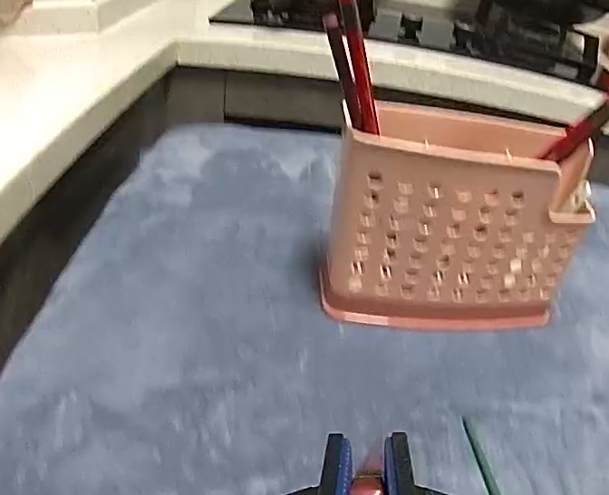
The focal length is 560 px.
Input: Less than 100 cm from the camera: is that where the point at x=38, y=121 is?
Output: Yes.
Input: Let me check the distance from the point at x=542, y=367 to the point at x=38, y=121.
Output: 51.8 cm.
Input: The point at x=586, y=436 — depth?
Output: 33.1 cm.
